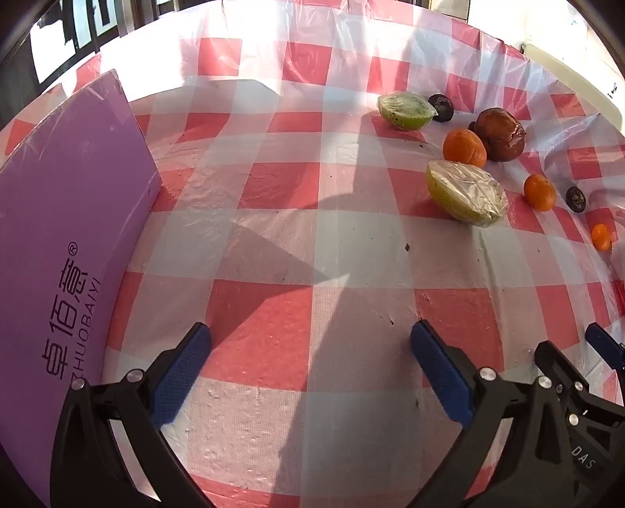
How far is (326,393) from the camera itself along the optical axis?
0.10m

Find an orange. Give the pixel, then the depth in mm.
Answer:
(465, 147), 165 mm

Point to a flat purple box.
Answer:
(70, 235)

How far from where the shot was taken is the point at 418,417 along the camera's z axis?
0.290ft

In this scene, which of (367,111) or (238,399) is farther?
(367,111)

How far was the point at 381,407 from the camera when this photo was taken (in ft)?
0.31

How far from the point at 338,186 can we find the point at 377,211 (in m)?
0.04

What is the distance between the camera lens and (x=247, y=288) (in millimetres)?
128

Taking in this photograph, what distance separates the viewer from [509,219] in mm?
158

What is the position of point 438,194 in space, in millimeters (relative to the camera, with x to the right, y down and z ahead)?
(83, -41, 138)

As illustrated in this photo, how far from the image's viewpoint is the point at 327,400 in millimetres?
97

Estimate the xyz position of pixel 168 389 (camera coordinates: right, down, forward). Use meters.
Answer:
(-0.051, 0.047, 0.066)

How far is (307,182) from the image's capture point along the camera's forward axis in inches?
6.86

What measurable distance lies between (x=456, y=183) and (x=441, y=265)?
0.05m

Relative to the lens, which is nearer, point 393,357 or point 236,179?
point 393,357

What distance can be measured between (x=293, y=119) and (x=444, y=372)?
265 mm

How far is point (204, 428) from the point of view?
0.09m

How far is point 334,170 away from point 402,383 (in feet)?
0.51

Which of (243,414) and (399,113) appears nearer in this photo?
(243,414)
